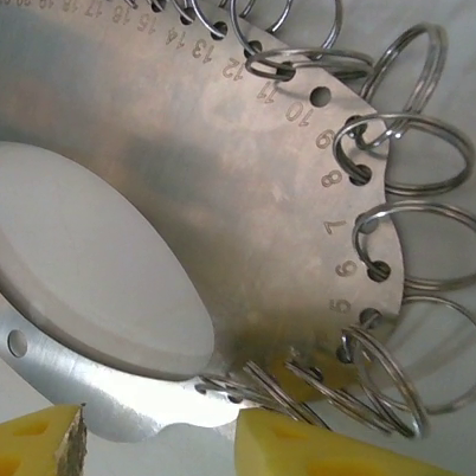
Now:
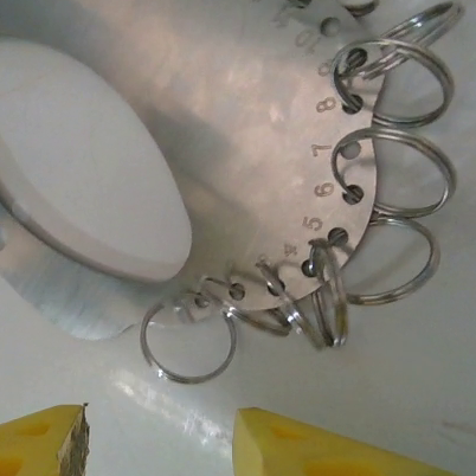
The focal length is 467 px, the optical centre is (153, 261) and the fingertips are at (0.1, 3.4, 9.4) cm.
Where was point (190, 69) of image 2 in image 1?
[180, 154]
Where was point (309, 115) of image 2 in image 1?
[315, 191]
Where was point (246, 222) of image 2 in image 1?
[268, 309]
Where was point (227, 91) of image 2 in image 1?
[224, 174]
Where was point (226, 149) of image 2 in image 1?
[233, 234]
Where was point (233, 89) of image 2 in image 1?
[230, 171]
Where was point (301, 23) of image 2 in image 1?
[289, 96]
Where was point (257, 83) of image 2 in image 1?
[254, 163]
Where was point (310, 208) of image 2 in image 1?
[335, 290]
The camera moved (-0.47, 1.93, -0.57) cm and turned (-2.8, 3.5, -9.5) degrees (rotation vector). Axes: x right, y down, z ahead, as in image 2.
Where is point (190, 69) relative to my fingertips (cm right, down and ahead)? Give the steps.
In image 1: (180, 154)
Lens distortion: small
Without the rotation = (180, 154) rotated by (2.8, -3.5, 9.5) degrees = (171, 134)
Parallax in y = 134 - 69 = 65 px
Pixels from centre = 134 - 261 = -127 px
Depth = (focal length × move down - pixels from centre × move ahead) / parallax = (467 × 1.93 - (-127) × (-0.57)) / 65 = (901.31 - 72.39) / 65 = 828.92 / 65 = 12.8 cm
Right of the camera = (x - centre x) × depth / focal length = (190 - 153) × 12.8 / 467 = 1.0 cm
Down from the camera = (y - centre y) × depth / focal length = (69 - 261) × 12.8 / 467 = -5.3 cm
From the fingertips = (right, down, depth) - fingertips = (1.0, -5.3, 12.8) - (0.1, 3.4, 9.4) = (0.9, -8.7, 3.4) cm
Between the fingers? no
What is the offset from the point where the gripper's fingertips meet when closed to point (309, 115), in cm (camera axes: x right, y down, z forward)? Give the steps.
In image 1: (315, 191)
Lens distortion: small
Without the rotation = (315, 191) rotated by (2.8, -3.5, 9.5) degrees = (296, 194)
Parallax in y = 194 - 115 = 79 px
Pixels from centre = 194 - 261 = -67 px
Depth = (focal length × move down - pixels from centre × move ahead) / parallax = (467 × 1.93 - (-67) × (-0.57)) / 79 = (901.31 - 38.19) / 79 = 863.12 / 79 = 10.9 cm
Right of the camera = (x - centre x) × depth / focal length = (309 - 153) × 10.9 / 467 = 3.6 cm
Down from the camera = (y - centre y) × depth / focal length = (115 - 261) × 10.9 / 467 = -3.4 cm
From the fingertips = (right, down, depth) - fingertips = (3.6, -3.4, 10.9) - (0.1, 3.4, 9.4) = (3.5, -6.8, 1.5) cm
Between the fingers? no
